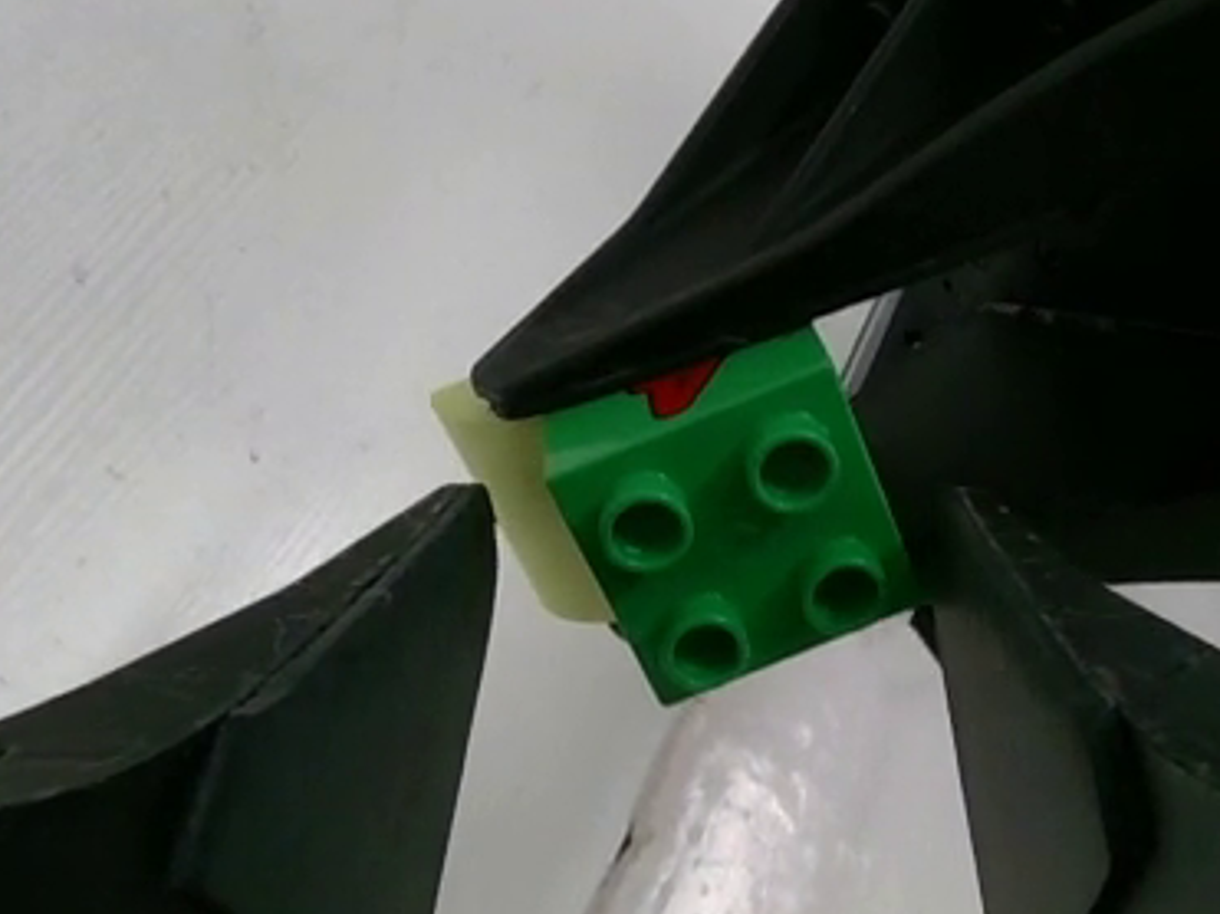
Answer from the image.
(1) How far from the camera would you say the green brick is? Roughly is fine. Reply in plain English.
Solution: The green brick appears at a camera distance of 0.13 meters.
(2) How wide does the green brick measure? Roughly is fine. Reply in plain English.
Solution: A gripper closing on the green brick needs an opening of about 0.03 meters.
